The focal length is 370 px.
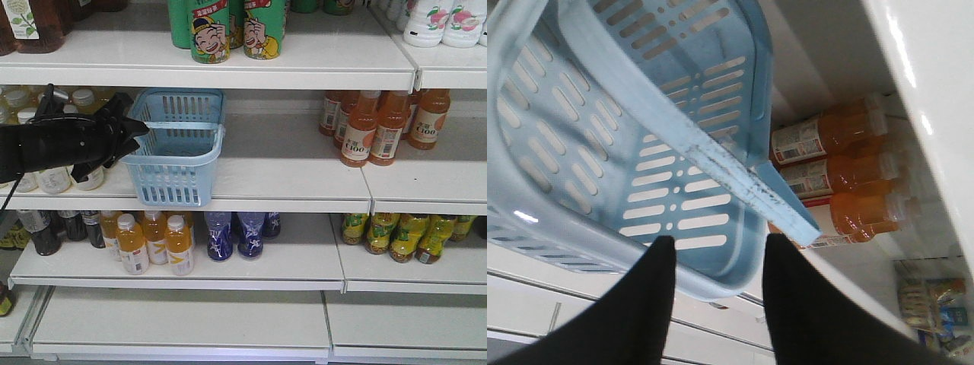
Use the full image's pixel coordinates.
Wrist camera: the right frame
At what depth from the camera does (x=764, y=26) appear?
35.6 centimetres

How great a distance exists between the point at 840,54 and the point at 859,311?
0.57 metres

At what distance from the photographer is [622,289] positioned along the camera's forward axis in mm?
84

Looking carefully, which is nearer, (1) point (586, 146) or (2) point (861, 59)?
(1) point (586, 146)

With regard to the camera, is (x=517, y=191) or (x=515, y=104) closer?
(x=517, y=191)

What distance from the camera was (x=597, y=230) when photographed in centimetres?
16.5

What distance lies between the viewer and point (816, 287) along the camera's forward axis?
86 mm

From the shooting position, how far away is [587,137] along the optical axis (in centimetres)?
32.8

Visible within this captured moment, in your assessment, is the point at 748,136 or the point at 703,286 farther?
the point at 748,136

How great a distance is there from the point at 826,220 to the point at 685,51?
32.2 centimetres

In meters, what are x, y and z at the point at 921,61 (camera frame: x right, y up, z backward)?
(0.071, 0.038, -0.134)

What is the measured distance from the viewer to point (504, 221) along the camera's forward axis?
14.6 centimetres

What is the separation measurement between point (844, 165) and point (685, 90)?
1.014 feet

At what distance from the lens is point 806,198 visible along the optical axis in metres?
0.58

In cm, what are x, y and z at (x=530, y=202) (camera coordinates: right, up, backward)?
(-7.2, -1.3, -14.4)

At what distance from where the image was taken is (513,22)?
137 mm
